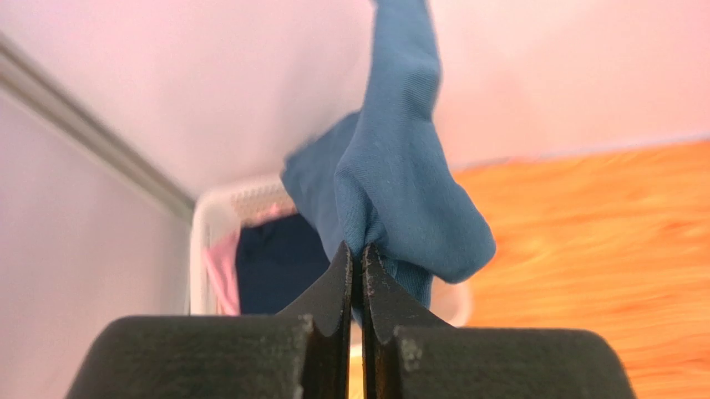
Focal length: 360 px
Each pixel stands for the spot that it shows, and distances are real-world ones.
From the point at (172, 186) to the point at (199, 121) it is 17.9 cm.
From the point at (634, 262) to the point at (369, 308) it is 62.2 cm.
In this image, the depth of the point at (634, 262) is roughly 54.0 cm.
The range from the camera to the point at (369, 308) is 8.1 cm.
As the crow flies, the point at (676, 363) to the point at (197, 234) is 67.9 cm.
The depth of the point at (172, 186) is 58.9 cm.
